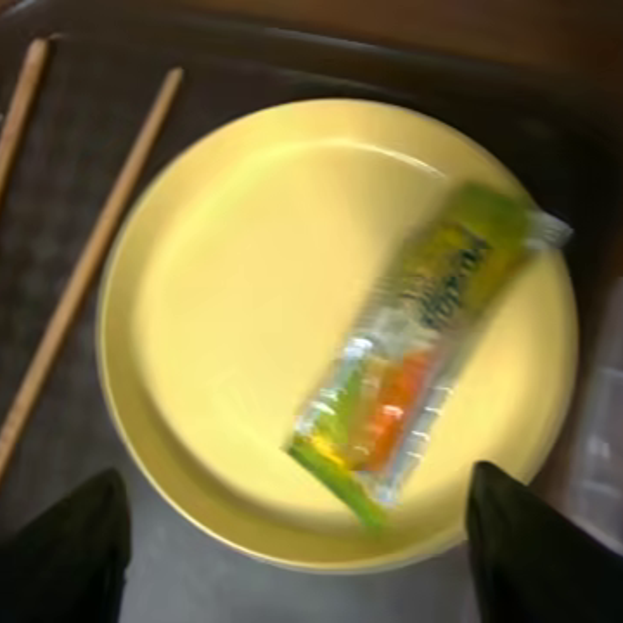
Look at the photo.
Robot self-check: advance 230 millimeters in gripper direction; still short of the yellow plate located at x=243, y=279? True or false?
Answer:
false
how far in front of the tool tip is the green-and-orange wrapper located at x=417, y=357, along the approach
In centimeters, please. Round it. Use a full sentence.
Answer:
Ignoring sideways offset, the green-and-orange wrapper located at x=417, y=357 is ahead of the fingertips along the gripper's pointing direction by 12 centimeters.
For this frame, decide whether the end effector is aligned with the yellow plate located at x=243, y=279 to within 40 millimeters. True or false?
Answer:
true
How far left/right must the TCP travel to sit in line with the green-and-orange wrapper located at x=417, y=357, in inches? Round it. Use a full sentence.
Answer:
Relative to the jaws, the side-to-side position of the green-and-orange wrapper located at x=417, y=357 is 2 inches right.
